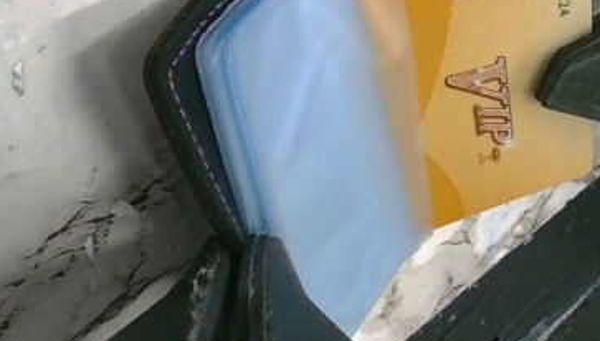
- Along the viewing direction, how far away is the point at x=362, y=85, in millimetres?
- Estimated at 160 millimetres.
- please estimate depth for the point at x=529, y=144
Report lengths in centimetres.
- I'd estimate 19.0 centimetres.
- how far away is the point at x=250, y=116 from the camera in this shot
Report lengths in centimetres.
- The point at x=250, y=116 sits about 13.5 centimetres away.
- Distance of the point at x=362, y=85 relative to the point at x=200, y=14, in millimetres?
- They're about 48 millimetres apart.
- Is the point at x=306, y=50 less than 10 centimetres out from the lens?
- Nope.
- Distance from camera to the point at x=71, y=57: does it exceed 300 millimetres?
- Nope.
